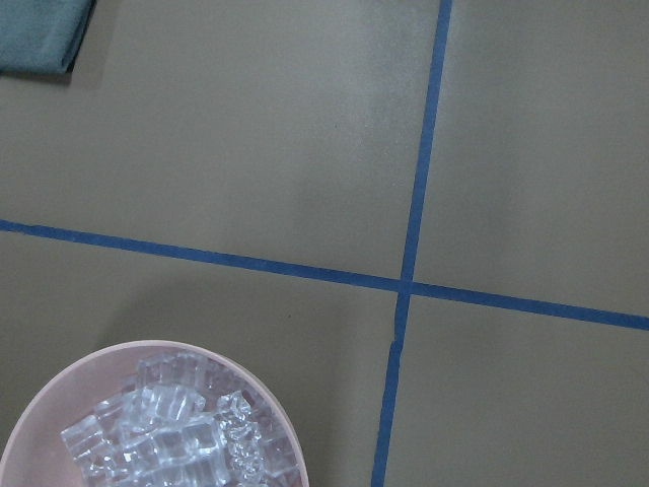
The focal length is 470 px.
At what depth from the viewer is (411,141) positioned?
15.55 inches

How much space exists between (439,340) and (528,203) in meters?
0.132

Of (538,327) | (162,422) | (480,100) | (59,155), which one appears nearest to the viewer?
(162,422)

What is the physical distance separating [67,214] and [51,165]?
1.92 inches

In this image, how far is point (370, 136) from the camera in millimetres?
399

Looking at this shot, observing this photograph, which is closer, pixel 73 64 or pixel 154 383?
pixel 154 383

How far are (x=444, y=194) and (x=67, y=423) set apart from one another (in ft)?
1.097

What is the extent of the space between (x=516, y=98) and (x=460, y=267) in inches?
5.86

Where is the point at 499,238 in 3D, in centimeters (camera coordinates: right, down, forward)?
(14.0, -0.2, 37.9)

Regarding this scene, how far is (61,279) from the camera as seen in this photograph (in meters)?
0.410

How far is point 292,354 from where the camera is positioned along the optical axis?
0.384 meters

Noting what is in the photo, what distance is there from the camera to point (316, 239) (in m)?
0.393

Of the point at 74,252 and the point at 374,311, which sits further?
the point at 74,252

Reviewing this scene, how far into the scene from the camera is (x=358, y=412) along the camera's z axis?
1.225ft

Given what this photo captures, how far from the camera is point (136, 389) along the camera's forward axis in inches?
13.07

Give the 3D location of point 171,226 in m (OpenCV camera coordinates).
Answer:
(-0.133, -0.013, 0.407)

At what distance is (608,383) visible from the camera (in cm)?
35.9

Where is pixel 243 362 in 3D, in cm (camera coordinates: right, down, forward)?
(-6.7, 9.9, 38.6)

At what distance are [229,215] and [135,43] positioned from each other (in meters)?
0.187

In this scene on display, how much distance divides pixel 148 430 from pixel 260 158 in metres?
0.228

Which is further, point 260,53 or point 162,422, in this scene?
point 260,53

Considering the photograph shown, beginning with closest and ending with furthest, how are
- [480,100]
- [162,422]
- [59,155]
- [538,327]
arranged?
1. [162,422]
2. [538,327]
3. [480,100]
4. [59,155]

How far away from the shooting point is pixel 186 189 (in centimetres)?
40.9
